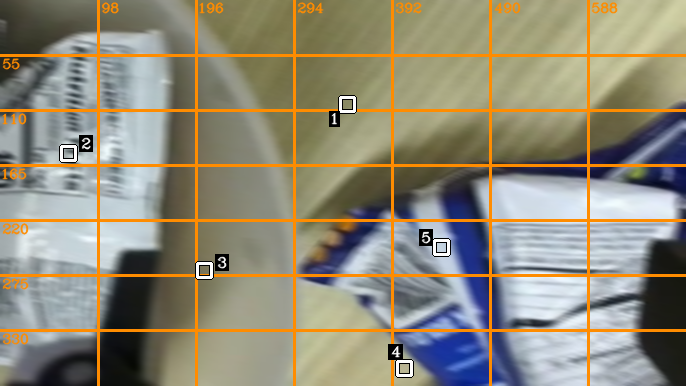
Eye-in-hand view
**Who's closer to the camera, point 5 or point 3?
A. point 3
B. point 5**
B

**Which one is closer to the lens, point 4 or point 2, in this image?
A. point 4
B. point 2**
B

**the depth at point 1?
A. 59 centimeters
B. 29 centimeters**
B

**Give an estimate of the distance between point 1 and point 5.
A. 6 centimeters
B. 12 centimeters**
A

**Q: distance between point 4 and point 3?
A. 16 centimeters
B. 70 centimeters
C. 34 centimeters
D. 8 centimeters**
D

